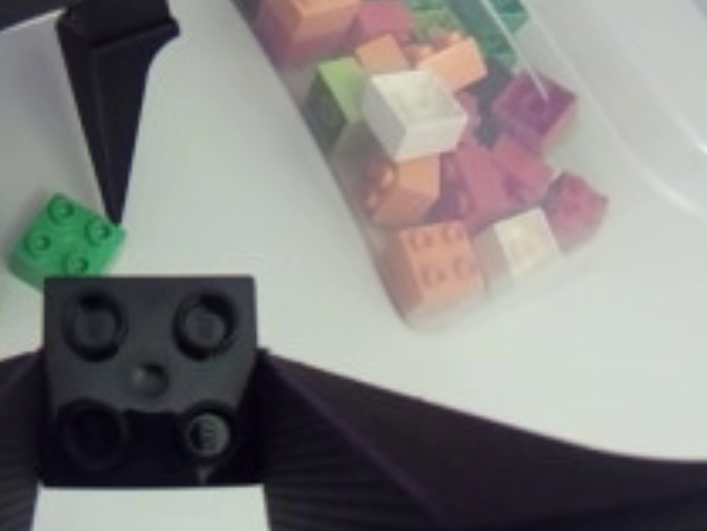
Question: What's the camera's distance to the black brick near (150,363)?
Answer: 10.2 centimeters.

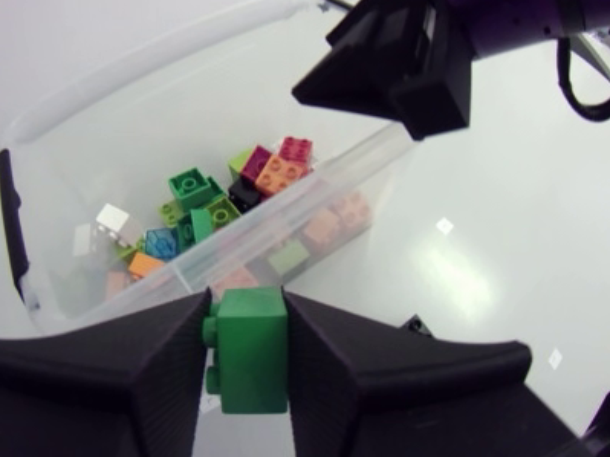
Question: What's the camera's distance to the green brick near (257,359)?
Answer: 9.2 centimeters.

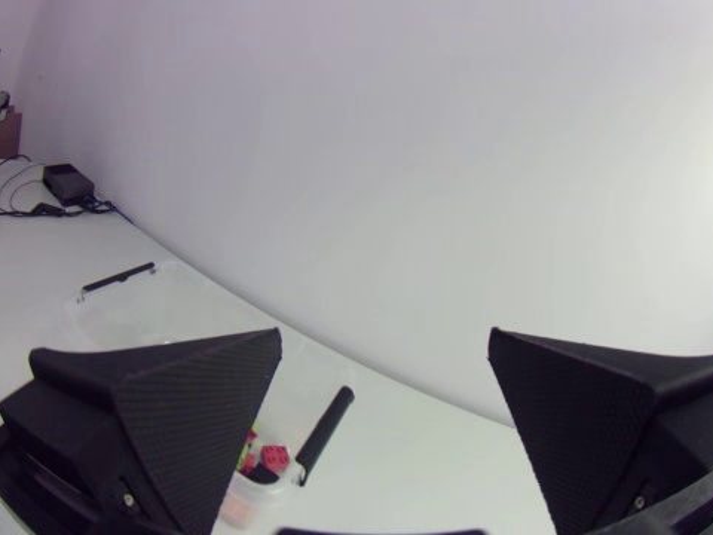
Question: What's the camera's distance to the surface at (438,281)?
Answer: 56.3 centimeters.

